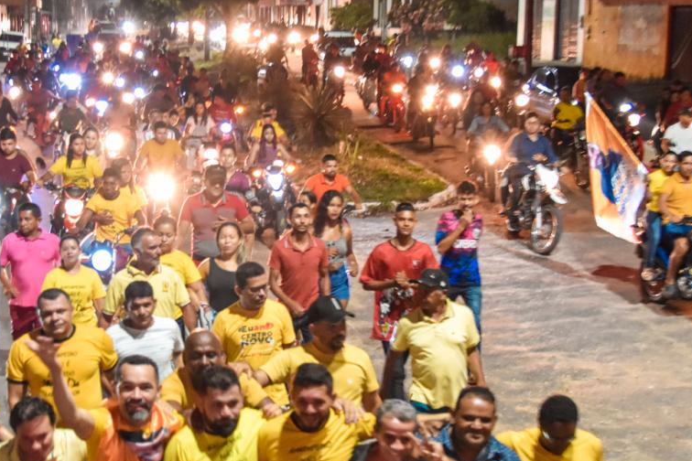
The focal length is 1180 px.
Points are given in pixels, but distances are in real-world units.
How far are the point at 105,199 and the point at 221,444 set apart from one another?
578 cm

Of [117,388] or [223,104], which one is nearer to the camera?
[117,388]

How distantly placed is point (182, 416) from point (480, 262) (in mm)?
9686

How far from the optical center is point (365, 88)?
30.9 m

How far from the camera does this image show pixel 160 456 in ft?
15.7

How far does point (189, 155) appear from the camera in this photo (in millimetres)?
15878

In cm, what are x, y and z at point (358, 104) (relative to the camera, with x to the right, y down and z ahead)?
(34, -354, 3351)

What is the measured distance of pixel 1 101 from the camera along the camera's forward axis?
64.8 feet

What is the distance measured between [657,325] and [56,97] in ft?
54.2

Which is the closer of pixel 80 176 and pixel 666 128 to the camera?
pixel 80 176

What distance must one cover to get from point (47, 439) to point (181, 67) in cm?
2479

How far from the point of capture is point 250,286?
22.1ft

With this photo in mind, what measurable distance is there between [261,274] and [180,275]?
151 cm

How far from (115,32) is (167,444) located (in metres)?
62.1

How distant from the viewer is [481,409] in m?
4.93

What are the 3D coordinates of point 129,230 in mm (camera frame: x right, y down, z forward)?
(-1872, -4, 10169)

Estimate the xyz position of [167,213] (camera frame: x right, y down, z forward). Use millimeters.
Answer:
(-1372, -129, 9028)

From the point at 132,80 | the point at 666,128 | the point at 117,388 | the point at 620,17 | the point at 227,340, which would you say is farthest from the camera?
the point at 620,17

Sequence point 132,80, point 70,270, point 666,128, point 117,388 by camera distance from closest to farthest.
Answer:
1. point 117,388
2. point 70,270
3. point 666,128
4. point 132,80

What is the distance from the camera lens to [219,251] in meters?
8.86

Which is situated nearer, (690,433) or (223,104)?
(690,433)

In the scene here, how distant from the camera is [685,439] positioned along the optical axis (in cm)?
853

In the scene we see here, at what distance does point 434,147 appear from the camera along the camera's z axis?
80.8ft
